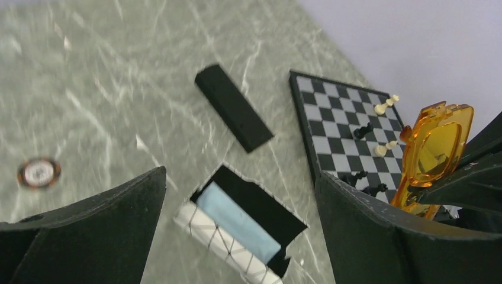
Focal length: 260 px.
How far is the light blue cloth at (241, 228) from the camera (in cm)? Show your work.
True span ≈ 13.4 cm
Endpoints: (203, 192), (272, 257)
Span in the image = √((272 - 203)² + (257 - 192)²) = 95 px
Distance from the camera = focal length · true span / span in the image = 260 · 13.4 / 95 = 36.7 cm
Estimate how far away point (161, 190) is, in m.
0.142
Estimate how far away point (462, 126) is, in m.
0.174
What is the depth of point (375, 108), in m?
0.612
